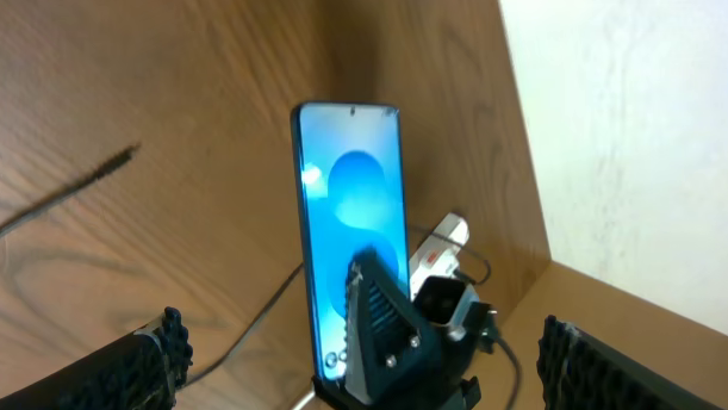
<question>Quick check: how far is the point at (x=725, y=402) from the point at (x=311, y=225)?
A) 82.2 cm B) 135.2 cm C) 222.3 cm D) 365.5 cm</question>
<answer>A) 82.2 cm</answer>
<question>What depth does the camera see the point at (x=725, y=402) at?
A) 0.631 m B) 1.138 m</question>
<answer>A) 0.631 m</answer>
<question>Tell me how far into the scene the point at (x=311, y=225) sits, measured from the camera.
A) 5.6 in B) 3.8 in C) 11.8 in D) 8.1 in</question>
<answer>D) 8.1 in</answer>
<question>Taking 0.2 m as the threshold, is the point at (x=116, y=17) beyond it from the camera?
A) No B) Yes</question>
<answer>B) Yes</answer>
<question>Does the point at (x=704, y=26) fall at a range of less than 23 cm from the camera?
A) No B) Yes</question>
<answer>A) No</answer>
